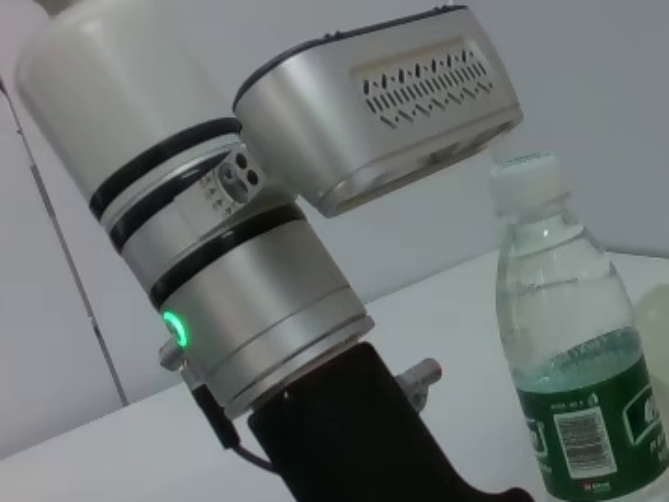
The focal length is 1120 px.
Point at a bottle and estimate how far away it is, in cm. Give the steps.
Location: (584, 385)
Edge pixels: (509, 371), (638, 336)
Size in the image = √((638 − 509)² + (371 − 336)²) = 134 px
True size ≈ 5.9 cm
Distance from the camera = focal length × true size / size in the image = 1120 × 5.9 / 134 = 49.3 cm
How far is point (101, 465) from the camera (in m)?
0.823
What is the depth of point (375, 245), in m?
1.071
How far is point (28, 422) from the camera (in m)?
0.937
